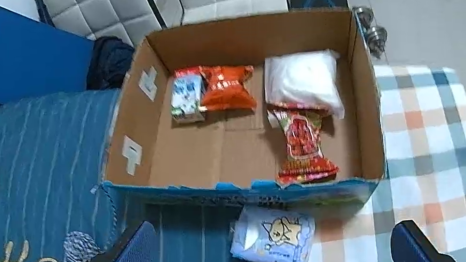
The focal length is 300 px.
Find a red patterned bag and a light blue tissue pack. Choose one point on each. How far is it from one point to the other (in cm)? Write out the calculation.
Red patterned bag: at (303, 149), depth ≈ 38.1 cm
Light blue tissue pack: at (275, 238), depth ≈ 35.6 cm
Gap in the image plane ≈ 11.6 cm
Depth gap = 38.1 - 35.6 = 2.5 cm
Straight-line distance = √(gap in the image plane² + depth gap²) = √(11.6² + 2.5²) = 11.9 cm
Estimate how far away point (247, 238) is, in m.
0.36
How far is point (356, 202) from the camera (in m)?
0.38
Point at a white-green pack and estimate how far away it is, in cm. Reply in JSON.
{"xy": [185, 95], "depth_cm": 45.3}
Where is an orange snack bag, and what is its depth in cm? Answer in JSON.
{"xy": [225, 87], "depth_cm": 43.1}
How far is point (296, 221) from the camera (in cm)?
36.3
